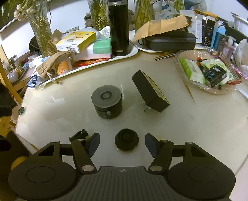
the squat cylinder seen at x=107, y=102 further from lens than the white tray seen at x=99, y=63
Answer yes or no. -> No
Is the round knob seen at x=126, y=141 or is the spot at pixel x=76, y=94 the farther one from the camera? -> The spot at pixel x=76, y=94
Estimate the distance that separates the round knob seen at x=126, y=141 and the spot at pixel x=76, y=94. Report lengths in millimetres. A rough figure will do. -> Approx. 188 millimetres
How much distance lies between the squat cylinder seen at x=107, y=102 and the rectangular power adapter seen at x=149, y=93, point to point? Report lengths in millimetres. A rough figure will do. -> Approx. 79 millimetres
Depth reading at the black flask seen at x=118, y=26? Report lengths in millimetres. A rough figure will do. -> Approx. 304 millimetres
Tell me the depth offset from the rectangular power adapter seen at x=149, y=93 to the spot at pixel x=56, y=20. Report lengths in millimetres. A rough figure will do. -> Approx. 432 millimetres
